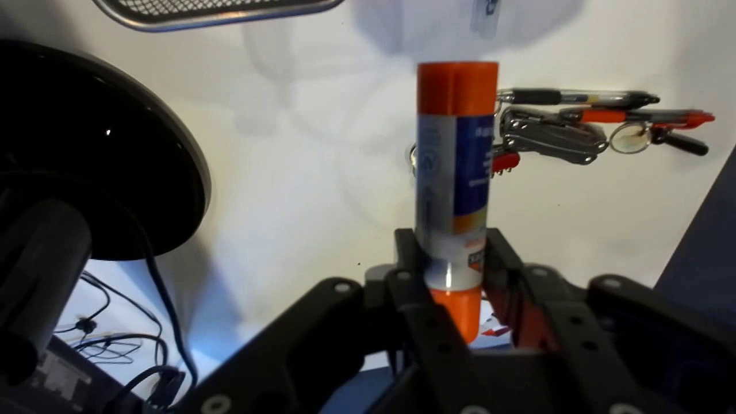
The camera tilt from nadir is 45°.
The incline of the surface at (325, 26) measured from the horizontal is 0°.
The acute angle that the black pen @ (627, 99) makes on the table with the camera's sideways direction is 6°.
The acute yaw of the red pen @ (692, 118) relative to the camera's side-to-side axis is 6°.
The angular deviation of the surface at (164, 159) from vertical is 88°.
